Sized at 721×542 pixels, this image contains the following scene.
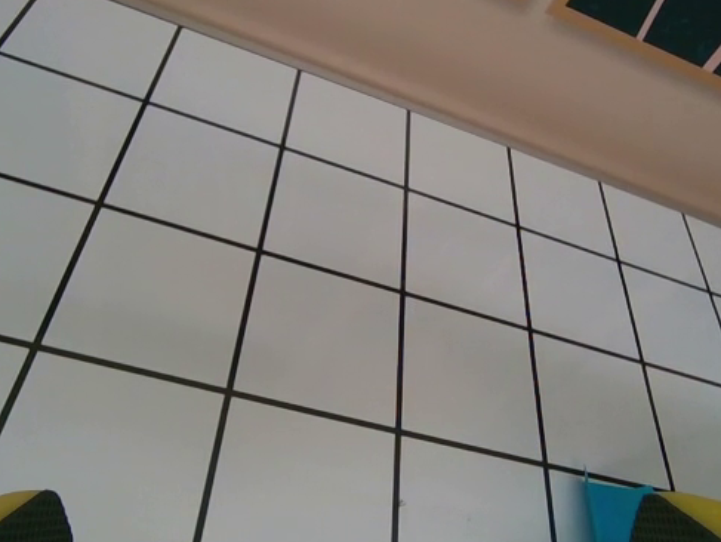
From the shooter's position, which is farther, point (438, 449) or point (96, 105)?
point (96, 105)

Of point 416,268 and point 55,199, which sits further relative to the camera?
point 416,268

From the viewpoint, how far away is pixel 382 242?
41.7 centimetres

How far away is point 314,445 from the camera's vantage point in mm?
310

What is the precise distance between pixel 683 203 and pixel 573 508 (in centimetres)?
41.2

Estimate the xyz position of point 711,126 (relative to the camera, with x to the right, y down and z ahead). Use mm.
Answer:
(327, -134, 561)

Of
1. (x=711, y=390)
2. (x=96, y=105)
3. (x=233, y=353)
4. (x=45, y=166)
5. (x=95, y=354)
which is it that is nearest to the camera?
(x=95, y=354)

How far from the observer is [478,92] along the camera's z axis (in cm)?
54.6

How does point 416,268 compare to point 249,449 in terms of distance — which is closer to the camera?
point 249,449

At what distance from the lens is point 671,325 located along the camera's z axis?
0.485 m

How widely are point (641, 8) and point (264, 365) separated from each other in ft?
1.356

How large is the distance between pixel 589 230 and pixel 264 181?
28.9 cm

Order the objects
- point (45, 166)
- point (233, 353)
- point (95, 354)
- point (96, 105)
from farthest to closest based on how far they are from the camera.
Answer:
1. point (96, 105)
2. point (45, 166)
3. point (233, 353)
4. point (95, 354)

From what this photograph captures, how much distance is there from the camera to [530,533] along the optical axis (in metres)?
0.327

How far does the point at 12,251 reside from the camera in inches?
12.23

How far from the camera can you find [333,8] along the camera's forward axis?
0.495 meters

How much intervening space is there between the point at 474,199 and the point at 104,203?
0.281 metres

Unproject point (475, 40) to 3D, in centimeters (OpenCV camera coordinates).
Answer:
(9.8, -19.5, 51.1)

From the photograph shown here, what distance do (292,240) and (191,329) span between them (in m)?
0.097

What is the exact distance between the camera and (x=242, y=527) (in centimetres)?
27.2

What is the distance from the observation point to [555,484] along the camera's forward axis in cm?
35.2

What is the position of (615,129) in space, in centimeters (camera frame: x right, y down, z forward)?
(24.1, -13.3, 56.9)

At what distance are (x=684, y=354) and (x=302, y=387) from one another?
1.063ft
